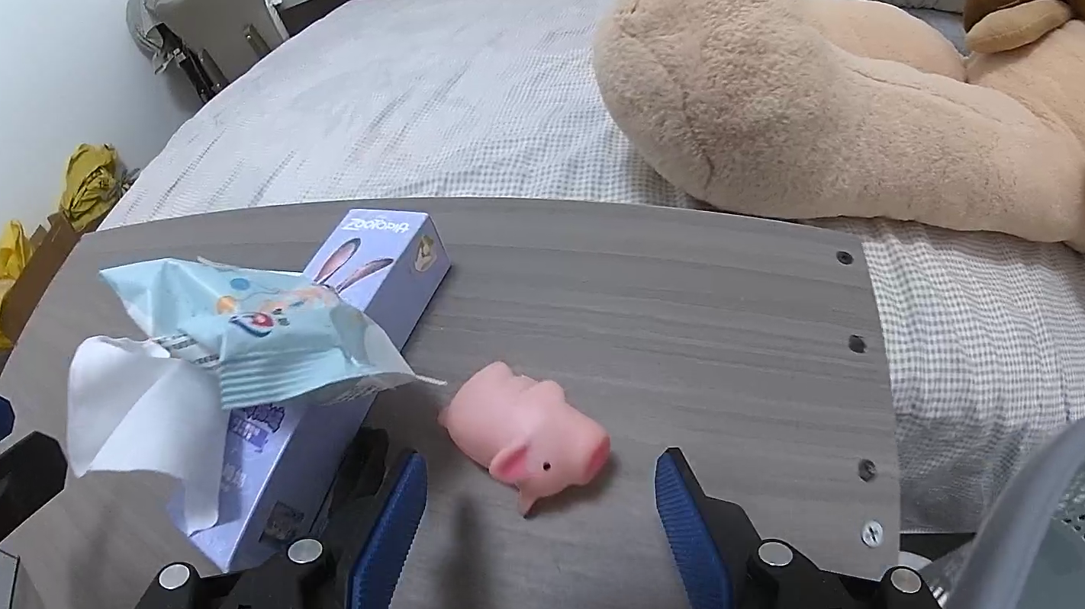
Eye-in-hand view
<question>Which direction, right or left, would a robot push the pink toy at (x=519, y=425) to get it to the big teddy bear?</question>
<answer>right</answer>
<question>Against the big teddy bear, is the pink toy down or up in the picture?</question>
<answer>down</answer>
<question>Given a maximum jaw aperture of 0.6 in, is the pink toy too wide to be grasped between the jaws? Yes or no?</question>
<answer>yes</answer>
<question>to bring the big teddy bear to the pink toy, closer to camera or farther from camera?</question>
<answer>closer</answer>
